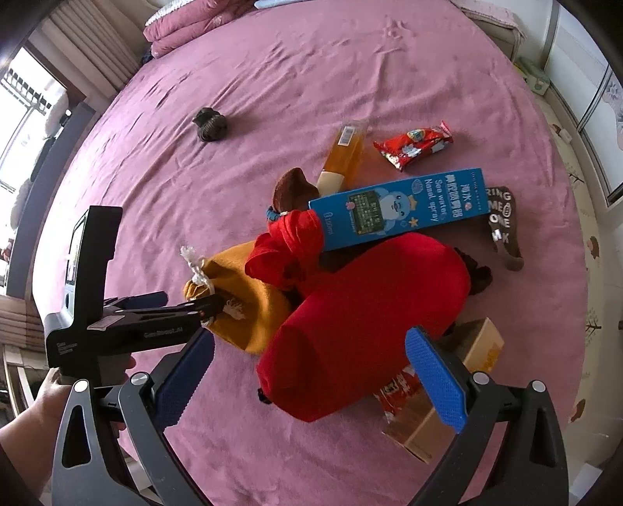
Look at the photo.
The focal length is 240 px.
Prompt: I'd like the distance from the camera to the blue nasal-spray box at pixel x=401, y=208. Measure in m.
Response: 0.188 m

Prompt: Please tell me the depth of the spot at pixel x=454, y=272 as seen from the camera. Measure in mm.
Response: 161 mm

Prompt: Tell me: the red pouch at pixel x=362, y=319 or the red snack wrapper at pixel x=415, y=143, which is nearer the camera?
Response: the red pouch

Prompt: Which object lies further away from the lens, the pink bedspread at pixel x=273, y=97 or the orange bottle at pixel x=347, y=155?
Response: the pink bedspread

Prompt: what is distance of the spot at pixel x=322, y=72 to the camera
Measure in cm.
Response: 33.5 cm

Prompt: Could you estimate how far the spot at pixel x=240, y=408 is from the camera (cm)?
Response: 21.8 cm

